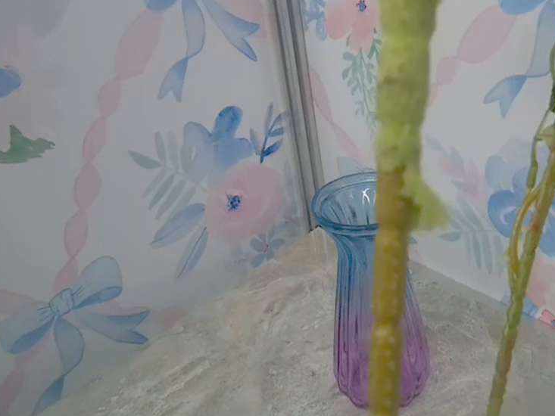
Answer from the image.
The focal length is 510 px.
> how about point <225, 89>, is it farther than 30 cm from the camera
Yes.
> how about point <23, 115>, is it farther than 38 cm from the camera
Yes.
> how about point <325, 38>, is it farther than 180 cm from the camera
No.
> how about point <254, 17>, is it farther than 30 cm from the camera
Yes.
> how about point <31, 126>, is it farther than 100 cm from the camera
No.
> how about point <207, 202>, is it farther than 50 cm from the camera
Yes.
